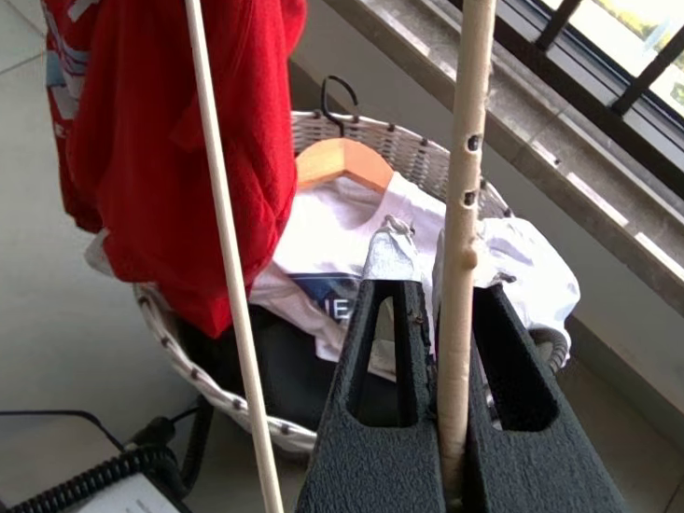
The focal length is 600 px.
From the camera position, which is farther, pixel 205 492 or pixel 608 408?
pixel 608 408

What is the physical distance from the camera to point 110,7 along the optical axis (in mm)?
323

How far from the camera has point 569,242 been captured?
0.81 m

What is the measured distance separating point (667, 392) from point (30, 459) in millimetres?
827

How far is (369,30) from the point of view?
839mm

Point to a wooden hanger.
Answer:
(342, 162)

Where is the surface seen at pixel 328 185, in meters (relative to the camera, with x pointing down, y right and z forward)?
(-0.073, -0.012, 0.626)

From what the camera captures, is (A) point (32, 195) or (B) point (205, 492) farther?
(A) point (32, 195)

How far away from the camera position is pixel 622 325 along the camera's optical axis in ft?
2.79

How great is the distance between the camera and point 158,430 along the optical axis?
1.893 ft

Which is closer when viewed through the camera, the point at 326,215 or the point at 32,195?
the point at 326,215

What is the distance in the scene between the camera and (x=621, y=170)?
2.613 feet

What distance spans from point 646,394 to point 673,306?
0.22 meters

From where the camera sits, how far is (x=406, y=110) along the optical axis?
881 mm

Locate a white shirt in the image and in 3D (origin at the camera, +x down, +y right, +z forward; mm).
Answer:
(334, 237), at (-19, -6, 591)

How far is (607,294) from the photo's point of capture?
2.727ft

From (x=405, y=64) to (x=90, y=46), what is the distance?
1.798 feet

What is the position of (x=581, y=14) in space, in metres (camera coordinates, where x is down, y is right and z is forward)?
(-0.311, 0.309, 0.763)

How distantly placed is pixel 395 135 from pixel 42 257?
0.53 metres
